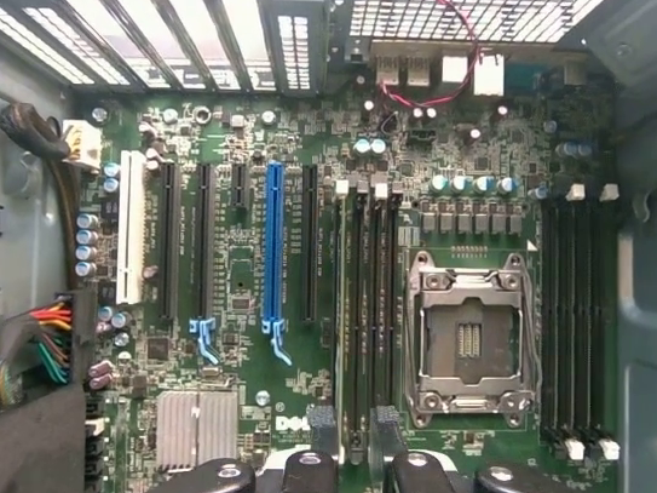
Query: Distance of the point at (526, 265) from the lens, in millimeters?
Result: Roughly 291 mm.
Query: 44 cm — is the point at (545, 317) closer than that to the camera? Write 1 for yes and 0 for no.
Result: 1
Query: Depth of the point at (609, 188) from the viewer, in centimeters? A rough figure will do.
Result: The point at (609, 188) sits about 28 cm away.
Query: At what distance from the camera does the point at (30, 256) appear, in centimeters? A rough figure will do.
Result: About 25 cm.
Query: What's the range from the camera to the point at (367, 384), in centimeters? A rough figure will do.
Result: The point at (367, 384) sits about 28 cm away.
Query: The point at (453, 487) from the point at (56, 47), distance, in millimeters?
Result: Approximately 249 mm.
